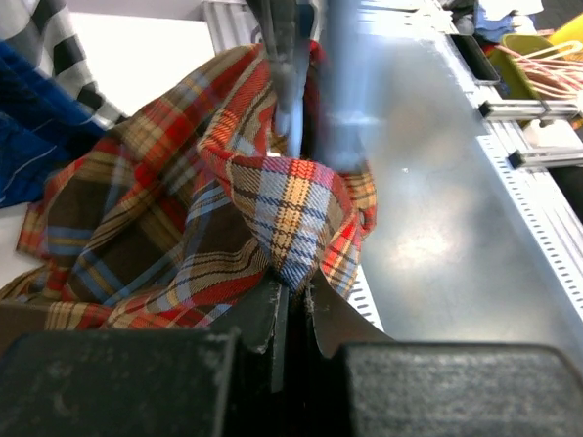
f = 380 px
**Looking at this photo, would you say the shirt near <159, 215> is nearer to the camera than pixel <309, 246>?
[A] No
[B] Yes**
[A] No

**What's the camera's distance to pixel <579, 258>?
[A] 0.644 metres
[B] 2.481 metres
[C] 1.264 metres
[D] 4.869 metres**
[A] 0.644 metres

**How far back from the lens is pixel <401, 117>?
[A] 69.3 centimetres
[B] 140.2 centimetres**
[A] 69.3 centimetres

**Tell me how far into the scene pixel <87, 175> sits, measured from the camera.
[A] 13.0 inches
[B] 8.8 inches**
[A] 13.0 inches

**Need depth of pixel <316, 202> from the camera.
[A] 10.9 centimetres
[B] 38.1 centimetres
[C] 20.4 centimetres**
[A] 10.9 centimetres

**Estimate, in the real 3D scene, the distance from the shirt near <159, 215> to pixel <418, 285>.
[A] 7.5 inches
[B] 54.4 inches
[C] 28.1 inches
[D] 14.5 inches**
[D] 14.5 inches

